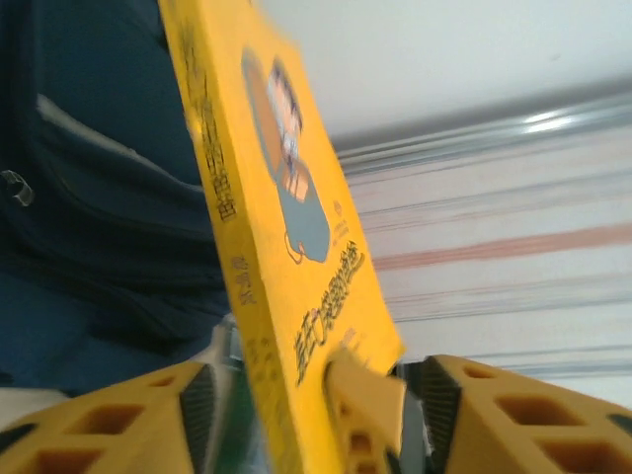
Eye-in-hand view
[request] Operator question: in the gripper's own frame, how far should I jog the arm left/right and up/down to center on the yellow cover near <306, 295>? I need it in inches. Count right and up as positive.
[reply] (-0.1, -0.8)
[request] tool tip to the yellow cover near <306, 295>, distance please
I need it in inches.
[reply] 2.6
